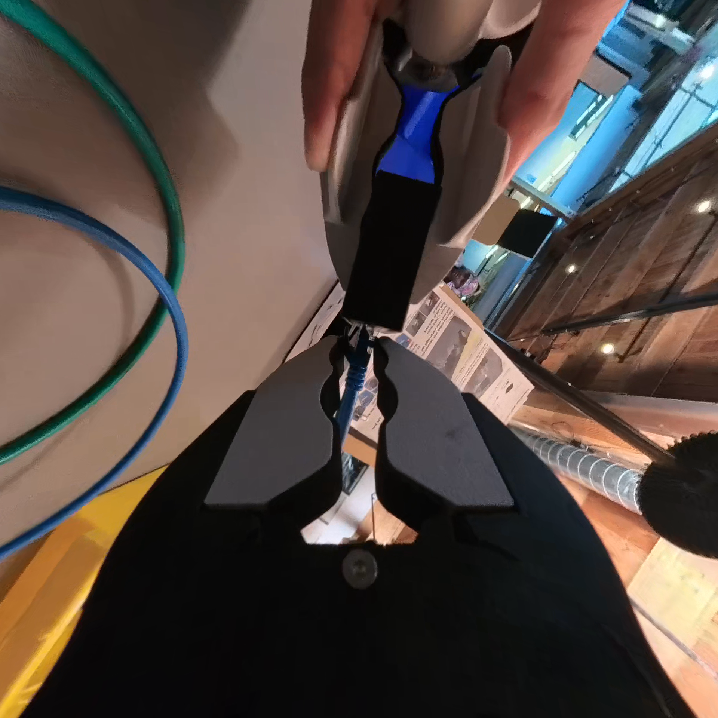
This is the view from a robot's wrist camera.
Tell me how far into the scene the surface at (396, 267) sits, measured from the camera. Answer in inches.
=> The depth is 4.6 in.
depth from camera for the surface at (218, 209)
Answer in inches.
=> Estimated at 6.9 in.
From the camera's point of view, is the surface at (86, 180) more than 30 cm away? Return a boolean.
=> False
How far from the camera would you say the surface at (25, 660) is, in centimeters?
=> It's about 19.1 cm away.
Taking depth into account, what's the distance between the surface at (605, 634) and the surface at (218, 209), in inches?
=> Estimated: 8.6 in.
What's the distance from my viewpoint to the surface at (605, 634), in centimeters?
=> 4.5 cm.
